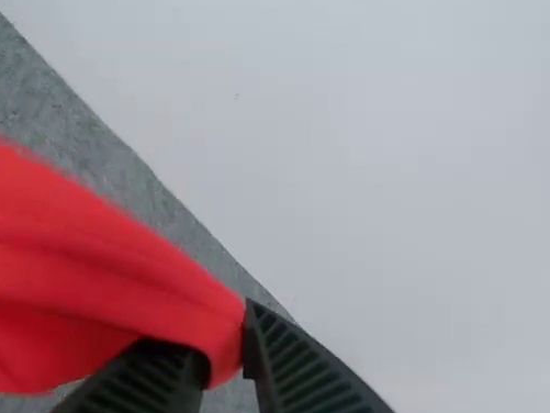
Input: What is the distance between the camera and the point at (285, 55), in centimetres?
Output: 37.1 cm or so.
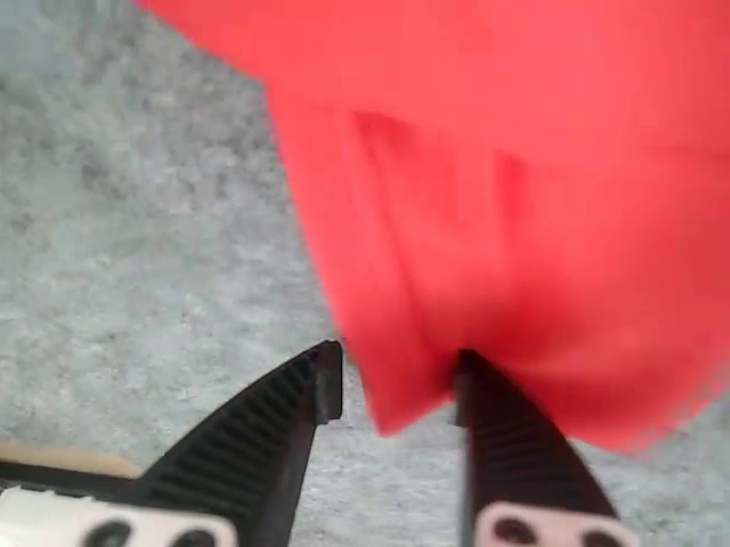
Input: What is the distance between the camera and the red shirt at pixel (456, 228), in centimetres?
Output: 10.6 cm or so.
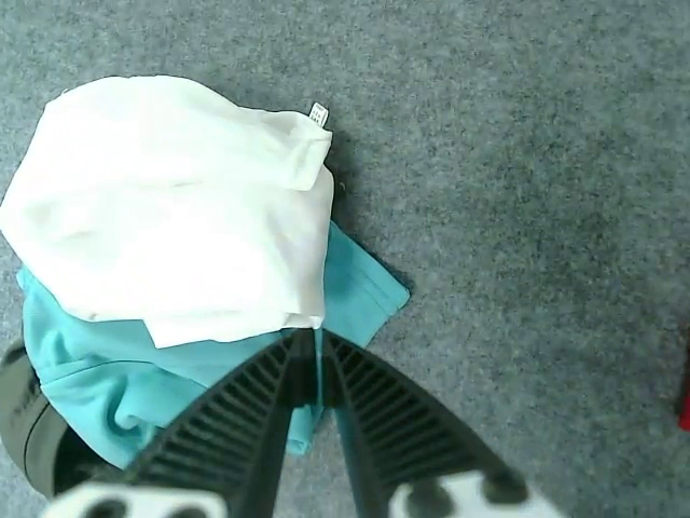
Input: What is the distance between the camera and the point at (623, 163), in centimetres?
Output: 26.7 cm or so.
